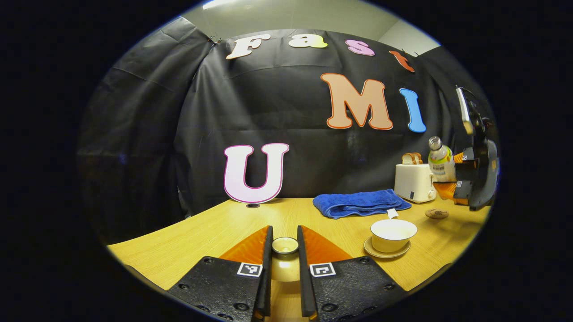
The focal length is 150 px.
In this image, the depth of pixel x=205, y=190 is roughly 70.4 cm.
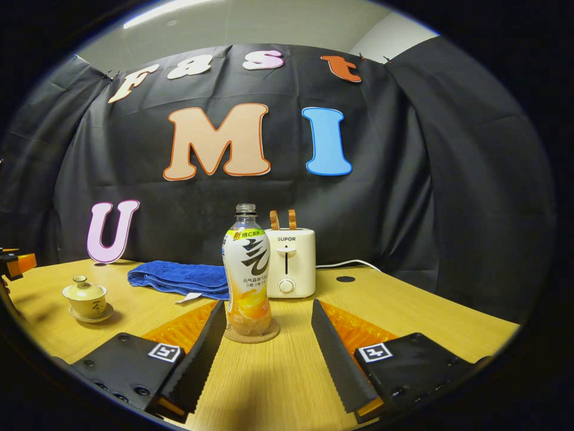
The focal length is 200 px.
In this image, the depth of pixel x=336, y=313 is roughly 12.4 cm.
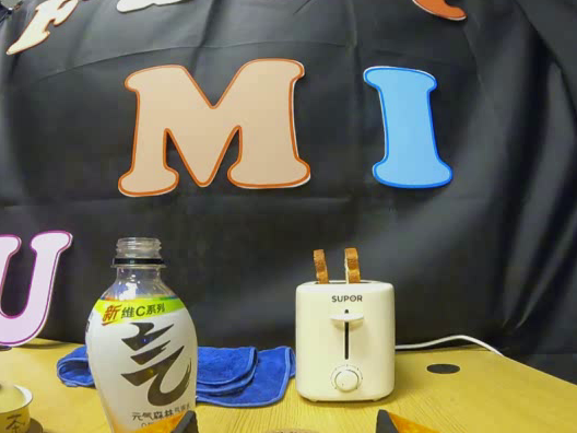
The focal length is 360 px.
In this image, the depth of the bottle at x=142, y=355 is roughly 14.4 cm.
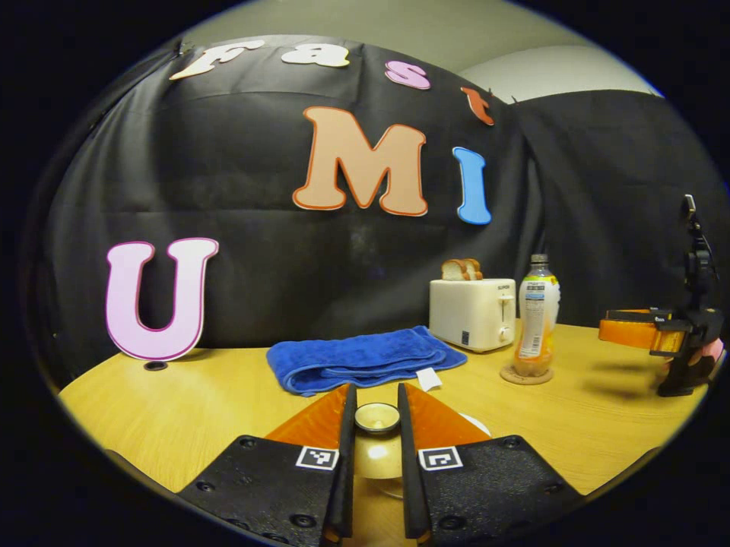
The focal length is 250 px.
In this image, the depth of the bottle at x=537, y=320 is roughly 26.8 cm.
